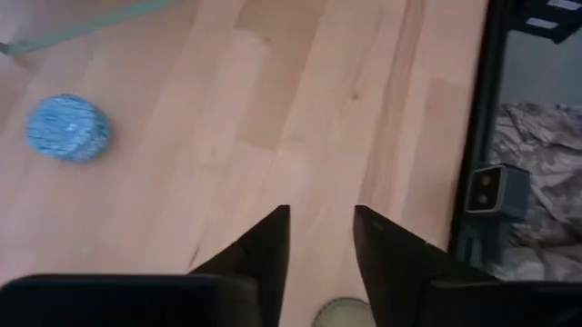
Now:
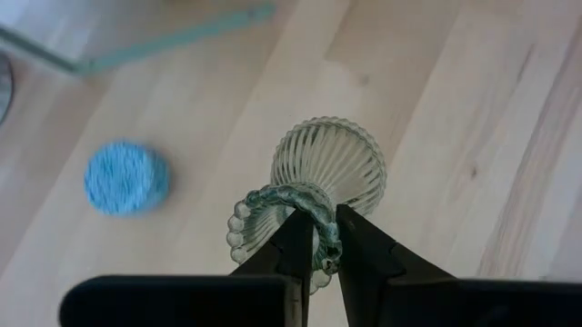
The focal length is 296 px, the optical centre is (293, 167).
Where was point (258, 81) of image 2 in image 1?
[182, 48]
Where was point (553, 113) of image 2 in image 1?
[402, 51]
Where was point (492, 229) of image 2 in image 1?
[373, 134]
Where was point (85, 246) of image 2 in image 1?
[27, 202]
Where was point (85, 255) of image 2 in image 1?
[29, 210]
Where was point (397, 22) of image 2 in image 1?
out of view
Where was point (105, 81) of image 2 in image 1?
[40, 59]
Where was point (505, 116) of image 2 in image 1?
[371, 56]
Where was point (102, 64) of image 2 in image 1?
[35, 45]
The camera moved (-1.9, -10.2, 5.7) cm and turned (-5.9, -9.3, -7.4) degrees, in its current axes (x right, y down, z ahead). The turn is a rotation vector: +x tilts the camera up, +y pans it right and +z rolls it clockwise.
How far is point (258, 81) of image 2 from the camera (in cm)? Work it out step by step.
In image 1: (182, 48)
Lens distortion: small
Without the rotation = (182, 48) rotated by (5.9, 9.3, 7.4) degrees = (248, 6)
Shift in y = 6 − 81 = -75 px
Pixels from centre = 6 − 167 = -161 px
Depth = (focal length × move down − pixels from centre × move ahead) ÷ shift = (296 × (-10.2) − (-161) × 5.7) ÷ (-75) = (-3019.2 − (-917.7)) ÷ (-75) = -2101.5 ÷ (-75) = 28.0 cm
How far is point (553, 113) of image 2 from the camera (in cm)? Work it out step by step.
In image 1: (402, 51)
Lens distortion: small
Without the rotation = (402, 51) rotated by (5.9, 9.3, 7.4) degrees = (486, 23)
Shift in y = 23 − 113 = -90 px
Pixels from centre = 23 − 167 = -144 px
Depth = (focal length × move down − pixels from centre × move ahead) ÷ shift = (296 × (-10.2) − (-144) × 5.7) ÷ (-90) = (-3019.2 − (-820.8)) ÷ (-90) = -2198.4 ÷ (-90) = 24.4 cm
